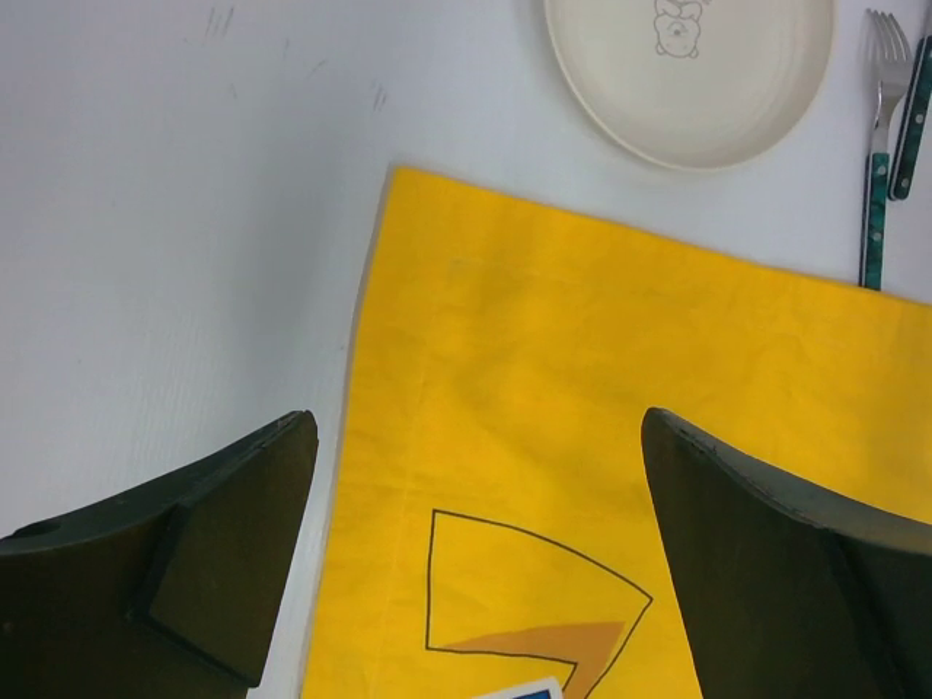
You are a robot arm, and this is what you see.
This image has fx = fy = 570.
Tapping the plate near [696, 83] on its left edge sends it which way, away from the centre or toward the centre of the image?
away from the centre
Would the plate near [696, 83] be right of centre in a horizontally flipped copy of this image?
no
